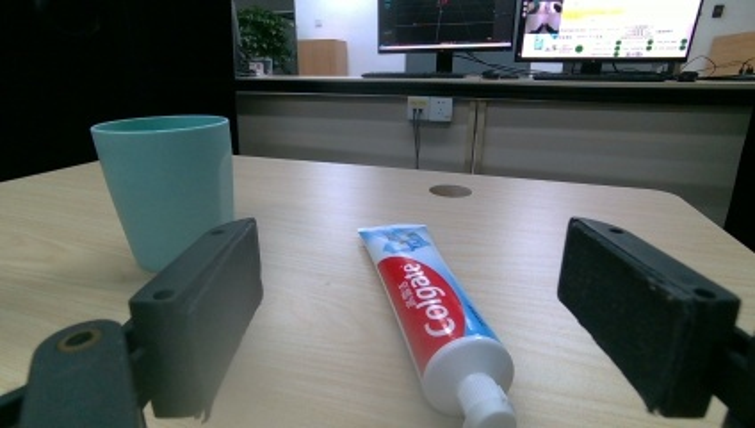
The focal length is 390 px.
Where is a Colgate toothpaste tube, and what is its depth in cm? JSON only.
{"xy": [460, 353], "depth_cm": 14.8}
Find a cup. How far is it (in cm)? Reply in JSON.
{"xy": [164, 154], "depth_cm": 23.6}
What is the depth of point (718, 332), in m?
0.063
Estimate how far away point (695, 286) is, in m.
0.065
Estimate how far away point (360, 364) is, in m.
0.189
